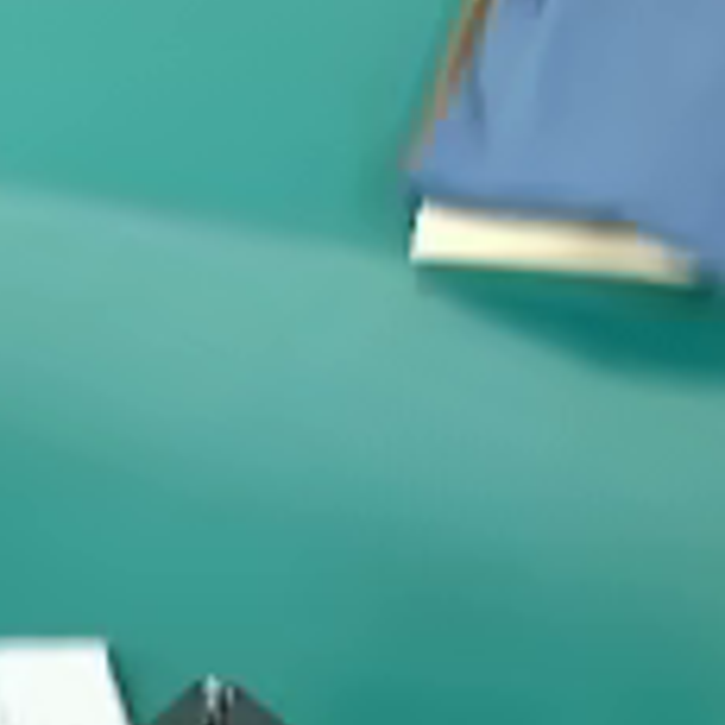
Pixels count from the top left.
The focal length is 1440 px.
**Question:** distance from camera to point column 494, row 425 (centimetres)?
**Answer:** 63.8 centimetres

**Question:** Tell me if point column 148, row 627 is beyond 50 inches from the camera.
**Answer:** No

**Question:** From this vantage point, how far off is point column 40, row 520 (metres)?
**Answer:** 0.624 metres

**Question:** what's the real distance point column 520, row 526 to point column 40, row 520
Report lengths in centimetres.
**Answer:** 20.6 centimetres

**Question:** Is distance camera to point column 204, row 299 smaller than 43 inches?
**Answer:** Yes

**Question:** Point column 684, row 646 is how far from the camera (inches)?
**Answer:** 22.4 inches

